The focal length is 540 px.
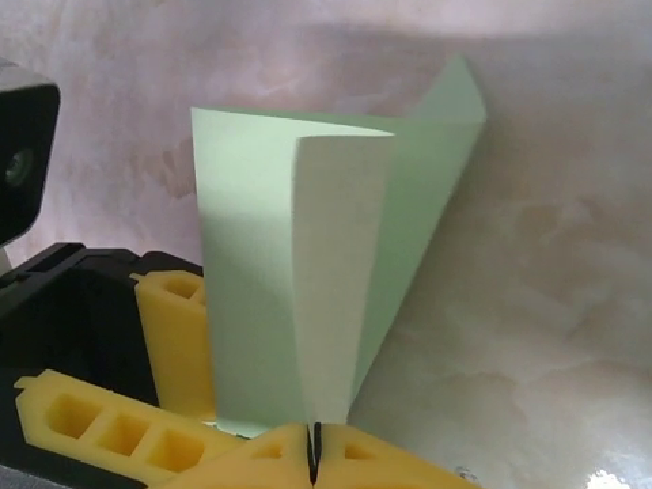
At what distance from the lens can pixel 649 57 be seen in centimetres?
10.0

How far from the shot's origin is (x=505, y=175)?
121 mm

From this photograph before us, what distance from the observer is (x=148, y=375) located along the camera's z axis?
0.535 ft

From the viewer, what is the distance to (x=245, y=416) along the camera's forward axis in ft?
0.53

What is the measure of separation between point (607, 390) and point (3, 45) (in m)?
0.50

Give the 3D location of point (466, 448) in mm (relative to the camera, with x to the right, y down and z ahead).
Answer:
(35, 51, 133)

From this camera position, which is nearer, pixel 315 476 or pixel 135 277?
pixel 315 476

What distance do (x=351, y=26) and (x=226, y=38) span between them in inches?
2.57

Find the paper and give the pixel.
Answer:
(285,260)

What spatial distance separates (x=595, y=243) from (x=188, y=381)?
0.384 ft

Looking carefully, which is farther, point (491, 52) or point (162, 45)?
point (162, 45)

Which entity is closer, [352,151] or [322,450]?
[322,450]

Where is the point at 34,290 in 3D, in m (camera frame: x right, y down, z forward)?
(-0.079, 0.012, 0.143)

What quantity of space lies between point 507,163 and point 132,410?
0.10 meters

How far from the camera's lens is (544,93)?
0.11m

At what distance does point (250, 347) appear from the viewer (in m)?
0.15

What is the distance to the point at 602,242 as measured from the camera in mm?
107

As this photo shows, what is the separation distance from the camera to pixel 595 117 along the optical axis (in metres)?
0.11
